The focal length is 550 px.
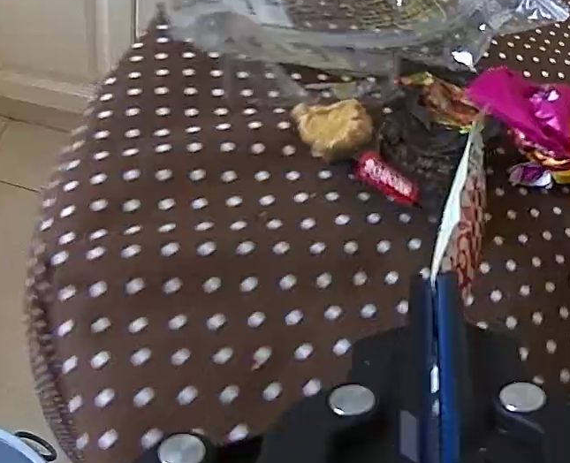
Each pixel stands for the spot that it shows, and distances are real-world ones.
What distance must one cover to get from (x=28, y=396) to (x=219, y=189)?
77.4cm

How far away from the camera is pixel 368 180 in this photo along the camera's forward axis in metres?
0.193

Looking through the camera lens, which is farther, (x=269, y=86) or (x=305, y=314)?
(x=269, y=86)

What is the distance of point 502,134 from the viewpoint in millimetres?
201

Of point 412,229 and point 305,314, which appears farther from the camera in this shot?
point 412,229

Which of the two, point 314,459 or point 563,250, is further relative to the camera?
point 563,250

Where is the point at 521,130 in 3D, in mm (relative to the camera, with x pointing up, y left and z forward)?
(37, -87, 185)

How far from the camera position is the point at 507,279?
0.176 meters

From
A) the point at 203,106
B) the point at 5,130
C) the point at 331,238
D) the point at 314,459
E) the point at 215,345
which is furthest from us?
the point at 5,130

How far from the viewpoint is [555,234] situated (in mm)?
189

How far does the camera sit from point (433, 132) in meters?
0.199

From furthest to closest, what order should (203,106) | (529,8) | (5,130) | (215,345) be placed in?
(5,130)
(529,8)
(203,106)
(215,345)

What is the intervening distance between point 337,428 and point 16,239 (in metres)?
1.007

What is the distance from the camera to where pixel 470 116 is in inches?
7.83

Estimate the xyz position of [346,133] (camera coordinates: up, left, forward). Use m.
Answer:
(0.035, -0.022, 0.191)

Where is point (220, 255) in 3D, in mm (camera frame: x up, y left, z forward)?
(-8, 20, 169)

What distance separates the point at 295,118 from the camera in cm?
20.6

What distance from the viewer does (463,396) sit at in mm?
84

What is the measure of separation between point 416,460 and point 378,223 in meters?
0.117

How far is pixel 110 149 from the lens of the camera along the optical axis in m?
0.191

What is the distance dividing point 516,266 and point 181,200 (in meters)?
0.118

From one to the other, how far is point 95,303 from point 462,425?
11.3 centimetres

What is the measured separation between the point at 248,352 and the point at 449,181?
9.4cm
